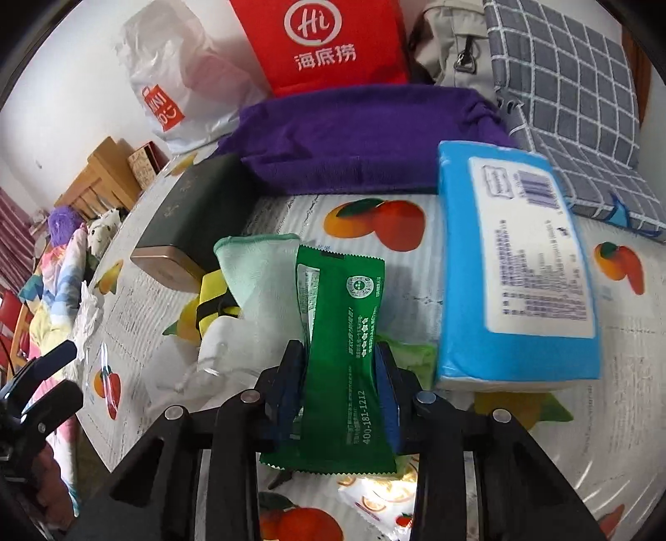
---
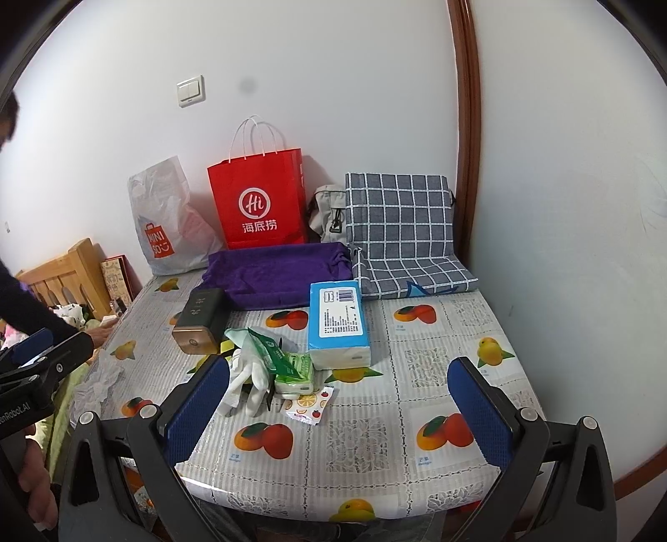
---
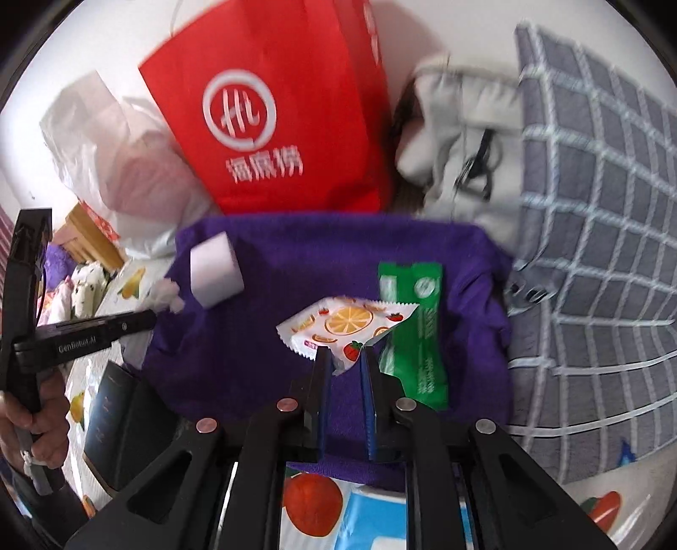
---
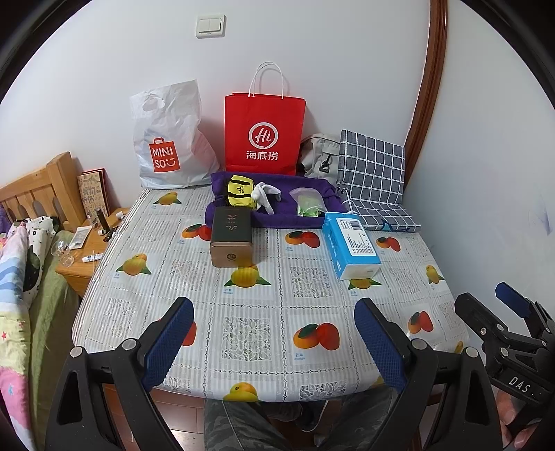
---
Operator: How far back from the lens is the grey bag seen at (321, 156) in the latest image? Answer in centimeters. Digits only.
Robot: 63.9
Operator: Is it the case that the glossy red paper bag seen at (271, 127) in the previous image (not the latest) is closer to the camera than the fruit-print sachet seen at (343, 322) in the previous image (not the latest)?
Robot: no
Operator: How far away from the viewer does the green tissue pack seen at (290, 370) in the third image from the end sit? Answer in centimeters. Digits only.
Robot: 34.2
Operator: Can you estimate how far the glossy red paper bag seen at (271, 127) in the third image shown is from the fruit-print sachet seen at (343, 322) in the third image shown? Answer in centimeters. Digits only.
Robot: 18.5
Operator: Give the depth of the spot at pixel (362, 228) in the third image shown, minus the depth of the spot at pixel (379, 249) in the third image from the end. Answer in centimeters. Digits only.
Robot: -36.2
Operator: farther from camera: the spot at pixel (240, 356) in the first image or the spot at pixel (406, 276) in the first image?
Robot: spot at pixel (406, 276) in the first image
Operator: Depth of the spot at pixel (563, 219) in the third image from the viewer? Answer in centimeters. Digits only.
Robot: 11.5
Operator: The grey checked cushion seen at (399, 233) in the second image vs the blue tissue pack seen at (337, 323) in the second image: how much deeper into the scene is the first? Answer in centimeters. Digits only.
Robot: 20.7
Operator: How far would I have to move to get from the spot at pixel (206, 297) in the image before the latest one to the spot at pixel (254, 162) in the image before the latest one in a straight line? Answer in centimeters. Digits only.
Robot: 14.5
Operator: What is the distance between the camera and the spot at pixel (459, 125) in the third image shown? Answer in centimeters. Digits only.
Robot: 16.8
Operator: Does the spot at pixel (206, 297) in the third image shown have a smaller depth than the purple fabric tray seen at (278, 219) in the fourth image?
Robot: yes
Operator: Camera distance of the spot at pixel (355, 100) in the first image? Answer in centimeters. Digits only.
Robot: 30.2
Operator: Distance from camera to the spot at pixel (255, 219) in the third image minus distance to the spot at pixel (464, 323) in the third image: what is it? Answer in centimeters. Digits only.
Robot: 10.4
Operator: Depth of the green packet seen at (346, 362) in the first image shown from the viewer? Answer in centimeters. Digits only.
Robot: 10.9
